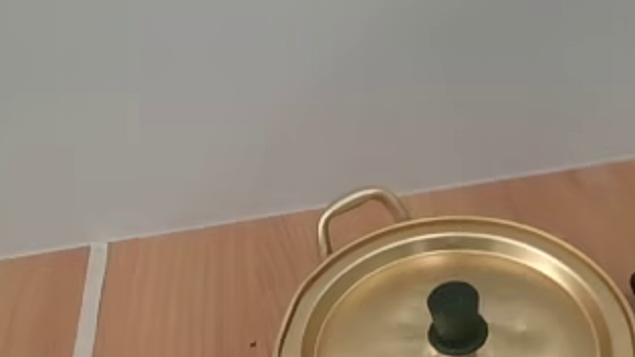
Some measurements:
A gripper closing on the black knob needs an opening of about 2.3 cm.
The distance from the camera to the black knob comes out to 35.2 cm.
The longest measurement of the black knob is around 3.4 cm.
